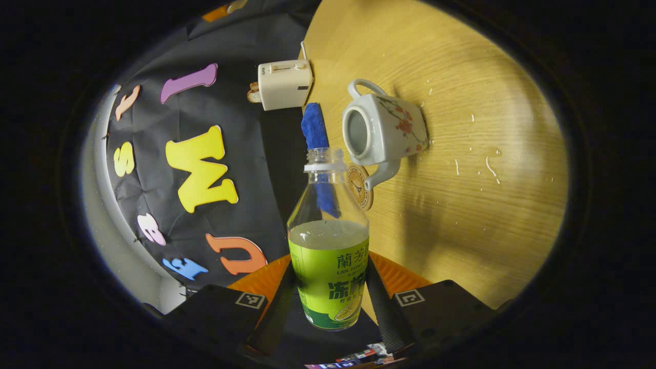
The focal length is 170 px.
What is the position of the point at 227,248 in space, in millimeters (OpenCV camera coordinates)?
(-475, 335, 610)

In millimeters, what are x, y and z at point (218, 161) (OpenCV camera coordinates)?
(-405, -105, 498)

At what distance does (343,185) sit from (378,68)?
0.173 m

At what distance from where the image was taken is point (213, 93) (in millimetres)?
418

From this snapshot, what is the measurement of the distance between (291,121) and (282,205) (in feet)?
1.198

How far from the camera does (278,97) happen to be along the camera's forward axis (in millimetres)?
389

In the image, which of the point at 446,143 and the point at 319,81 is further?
the point at 319,81

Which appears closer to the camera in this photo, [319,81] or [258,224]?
[319,81]

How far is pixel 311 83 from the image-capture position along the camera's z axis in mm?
366

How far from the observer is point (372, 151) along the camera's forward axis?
0.104m

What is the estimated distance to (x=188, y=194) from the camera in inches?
19.16

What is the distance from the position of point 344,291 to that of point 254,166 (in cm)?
55.0

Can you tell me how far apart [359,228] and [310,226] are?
0.030 meters

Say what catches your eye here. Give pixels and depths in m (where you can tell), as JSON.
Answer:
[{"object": "green label", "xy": [318, 280], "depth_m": 0.091}, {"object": "light wooden table", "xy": [461, 205], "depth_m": 0.099}, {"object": "round brown coaster", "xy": [360, 185]}]

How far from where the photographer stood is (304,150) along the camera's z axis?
0.598 metres

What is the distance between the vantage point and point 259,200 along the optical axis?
0.574 m

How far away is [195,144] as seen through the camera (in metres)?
0.455

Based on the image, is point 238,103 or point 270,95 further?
point 238,103
